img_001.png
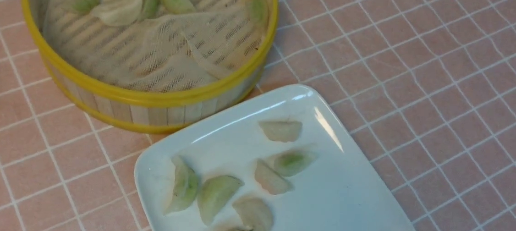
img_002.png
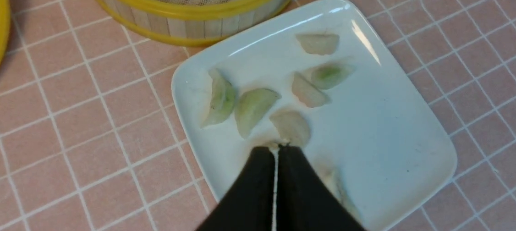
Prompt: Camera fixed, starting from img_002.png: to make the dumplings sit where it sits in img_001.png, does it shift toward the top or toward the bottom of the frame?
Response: toward the bottom

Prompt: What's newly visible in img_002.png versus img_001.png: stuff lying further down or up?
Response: down

